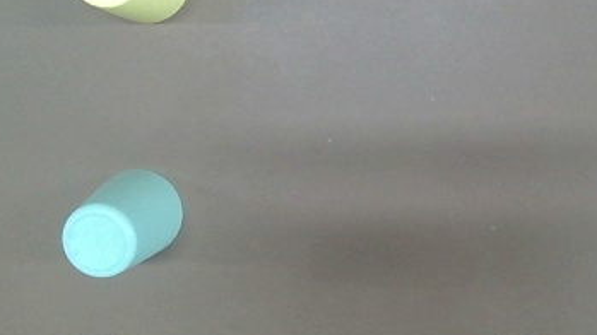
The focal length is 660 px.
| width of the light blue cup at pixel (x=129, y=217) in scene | 64 millimeters |
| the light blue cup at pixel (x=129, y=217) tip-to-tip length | 100 millimeters |
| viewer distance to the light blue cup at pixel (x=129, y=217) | 481 millimeters |
